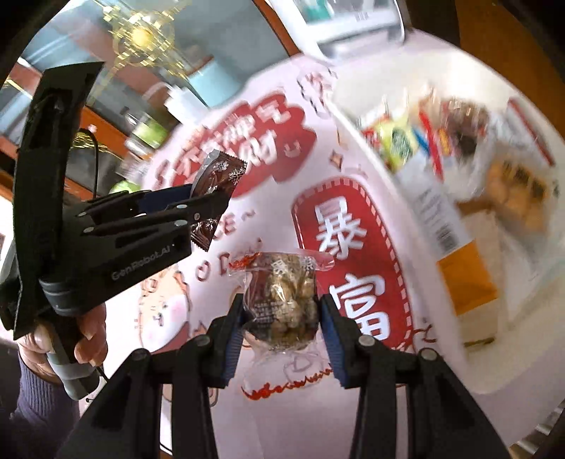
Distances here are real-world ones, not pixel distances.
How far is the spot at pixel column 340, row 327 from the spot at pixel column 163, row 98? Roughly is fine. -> Around 76 cm.
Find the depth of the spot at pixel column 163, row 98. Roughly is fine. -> Around 49 cm.
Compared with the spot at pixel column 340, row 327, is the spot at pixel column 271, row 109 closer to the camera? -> Nope.
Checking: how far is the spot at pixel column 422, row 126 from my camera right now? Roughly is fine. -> Around 18 cm.
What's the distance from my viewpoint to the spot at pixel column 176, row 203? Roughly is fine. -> Around 13 cm.
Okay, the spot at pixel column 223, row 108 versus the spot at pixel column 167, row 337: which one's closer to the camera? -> The spot at pixel column 167, row 337.
